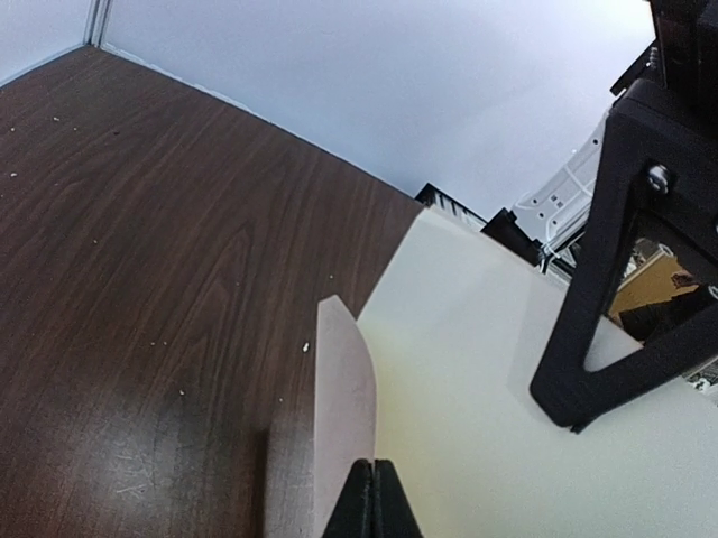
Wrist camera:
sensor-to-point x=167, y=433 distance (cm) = 23
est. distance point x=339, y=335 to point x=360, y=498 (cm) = 6
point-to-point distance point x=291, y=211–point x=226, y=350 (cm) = 21
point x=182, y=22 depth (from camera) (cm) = 48
